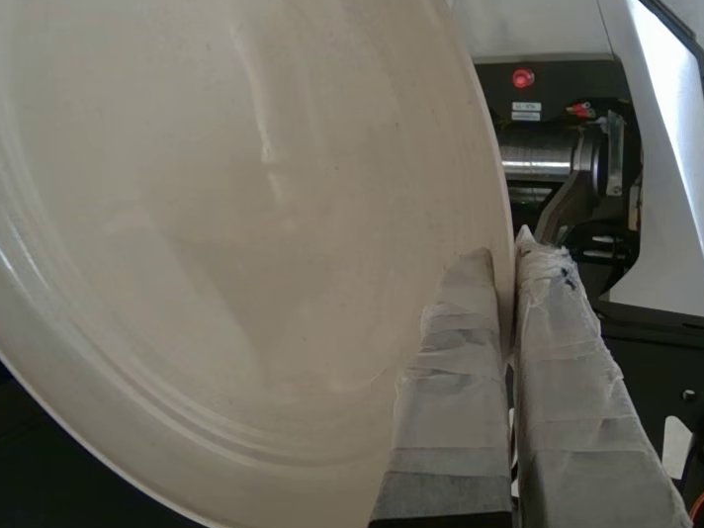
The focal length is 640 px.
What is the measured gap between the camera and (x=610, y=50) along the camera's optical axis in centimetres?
76.5

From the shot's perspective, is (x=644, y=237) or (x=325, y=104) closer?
(x=325, y=104)

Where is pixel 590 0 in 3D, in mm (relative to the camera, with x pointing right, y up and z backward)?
(292, 323, -755)

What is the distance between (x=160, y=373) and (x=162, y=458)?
29mm

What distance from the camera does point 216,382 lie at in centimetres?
22.7

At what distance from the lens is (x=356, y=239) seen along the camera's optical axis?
189 mm

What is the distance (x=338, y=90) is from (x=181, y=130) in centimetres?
6.1

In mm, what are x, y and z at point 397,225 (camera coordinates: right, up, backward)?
(13, 10, -175)

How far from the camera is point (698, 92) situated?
2.415ft

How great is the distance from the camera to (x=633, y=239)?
0.855 meters

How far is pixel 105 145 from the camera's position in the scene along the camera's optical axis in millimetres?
218

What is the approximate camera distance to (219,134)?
204mm

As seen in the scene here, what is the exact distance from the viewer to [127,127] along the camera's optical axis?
21.4cm

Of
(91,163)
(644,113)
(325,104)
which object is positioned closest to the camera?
(325,104)

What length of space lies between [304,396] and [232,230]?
59 millimetres

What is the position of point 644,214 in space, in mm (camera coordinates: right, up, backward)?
(397, 69, -818)

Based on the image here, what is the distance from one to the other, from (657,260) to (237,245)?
0.764m

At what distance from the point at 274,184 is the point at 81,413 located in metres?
0.102

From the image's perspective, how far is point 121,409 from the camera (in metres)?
0.227

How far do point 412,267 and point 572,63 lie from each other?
28.57 inches

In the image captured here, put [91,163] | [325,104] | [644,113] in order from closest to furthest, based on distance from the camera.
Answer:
[325,104], [91,163], [644,113]

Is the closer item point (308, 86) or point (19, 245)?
point (308, 86)

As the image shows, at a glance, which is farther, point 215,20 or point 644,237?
point 644,237
